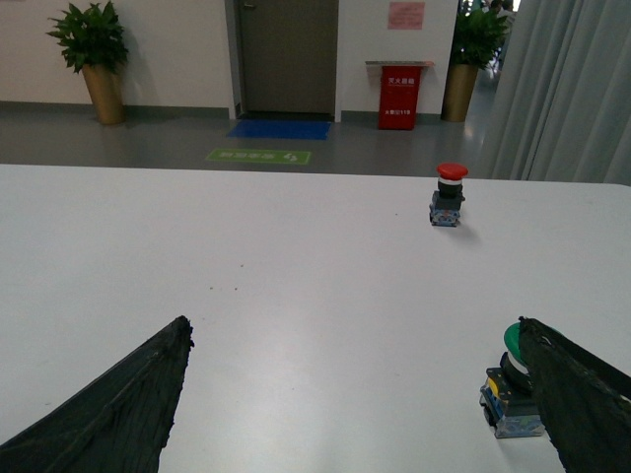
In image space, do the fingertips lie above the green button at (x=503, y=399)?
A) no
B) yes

B

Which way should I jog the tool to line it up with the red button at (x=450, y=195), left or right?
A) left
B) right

B

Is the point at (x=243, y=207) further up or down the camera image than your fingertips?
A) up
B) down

A

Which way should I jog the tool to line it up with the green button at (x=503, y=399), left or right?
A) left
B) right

B

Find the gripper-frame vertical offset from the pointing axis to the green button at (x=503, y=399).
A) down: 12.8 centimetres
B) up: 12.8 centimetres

A

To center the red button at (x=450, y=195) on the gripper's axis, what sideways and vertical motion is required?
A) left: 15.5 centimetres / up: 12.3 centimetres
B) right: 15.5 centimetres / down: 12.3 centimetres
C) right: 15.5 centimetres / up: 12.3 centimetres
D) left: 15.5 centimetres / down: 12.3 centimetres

B

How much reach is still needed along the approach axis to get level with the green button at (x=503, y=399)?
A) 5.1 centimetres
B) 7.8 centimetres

B

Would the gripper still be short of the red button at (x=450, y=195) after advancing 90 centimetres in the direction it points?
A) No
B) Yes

A

